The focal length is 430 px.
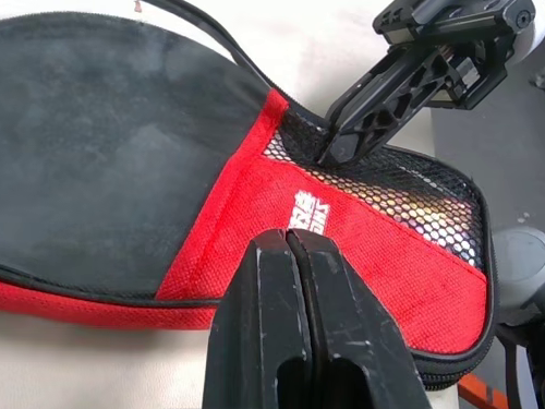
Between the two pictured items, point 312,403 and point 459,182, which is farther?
point 459,182

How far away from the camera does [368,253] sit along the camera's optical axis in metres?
0.178

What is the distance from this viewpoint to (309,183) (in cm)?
19.0

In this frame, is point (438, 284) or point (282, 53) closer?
point (438, 284)

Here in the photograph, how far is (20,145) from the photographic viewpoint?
164 millimetres

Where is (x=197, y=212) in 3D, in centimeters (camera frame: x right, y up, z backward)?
(-3.1, -0.3, -17.6)

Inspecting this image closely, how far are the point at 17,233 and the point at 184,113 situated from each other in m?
0.090

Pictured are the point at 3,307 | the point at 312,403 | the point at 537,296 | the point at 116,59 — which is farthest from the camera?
the point at 537,296

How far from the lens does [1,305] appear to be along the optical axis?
0.453 ft

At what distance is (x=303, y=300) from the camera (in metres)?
0.068

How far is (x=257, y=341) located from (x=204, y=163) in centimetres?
13.5

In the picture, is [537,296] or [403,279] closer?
[403,279]

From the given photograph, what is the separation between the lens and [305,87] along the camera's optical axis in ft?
0.932

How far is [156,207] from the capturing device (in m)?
0.170

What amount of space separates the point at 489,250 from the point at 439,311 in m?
0.046

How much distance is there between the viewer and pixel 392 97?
191mm

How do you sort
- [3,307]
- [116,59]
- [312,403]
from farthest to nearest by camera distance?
[116,59]
[3,307]
[312,403]

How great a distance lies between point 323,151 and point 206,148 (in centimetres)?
5.3

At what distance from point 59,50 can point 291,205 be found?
4.96 inches

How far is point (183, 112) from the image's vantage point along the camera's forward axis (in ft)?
0.662

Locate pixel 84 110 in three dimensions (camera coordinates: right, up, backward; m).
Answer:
(-0.081, 0.041, -0.181)

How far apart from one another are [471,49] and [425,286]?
104 mm

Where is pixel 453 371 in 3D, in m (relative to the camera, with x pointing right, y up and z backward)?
(0.068, -0.063, -0.164)
